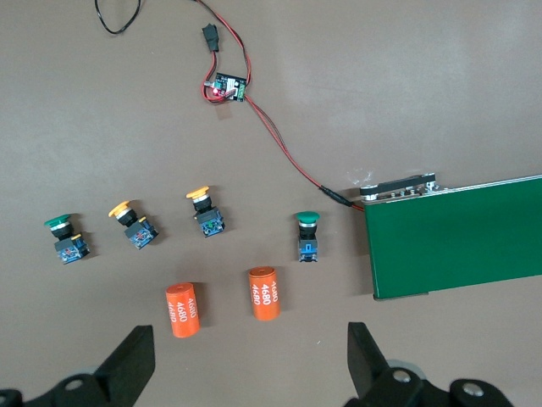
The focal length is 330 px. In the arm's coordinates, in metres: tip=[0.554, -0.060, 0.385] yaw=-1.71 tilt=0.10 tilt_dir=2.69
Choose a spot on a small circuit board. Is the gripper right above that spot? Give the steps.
Small circuit board: pixel (226, 84)
Spot straight below the gripper: (274, 201)
Offset right in the image ≈ -0.071 m
Offset up in the image ≈ 0.188 m
Image right, in the arm's axes = (cos(yaw), sin(yaw)) = (cos(-1.71), sin(-1.71)) = (-0.139, -0.990)
Image up, in the arm's axes = (-sin(yaw), cos(yaw)) = (0.990, -0.139)
Move = offset right · image right + offset up · image up = -0.071 · (-0.139, -0.990) + 0.188 · (0.990, -0.139) = (0.196, 0.044) m
Target = tip + move = (0.554, -0.060) + (0.196, 0.044) = (0.750, -0.016) m
Distance to move = √(0.196² + 0.044²) = 0.201 m
Lined up (within 0.02 m)? 0.201 ≥ 0.02, so no
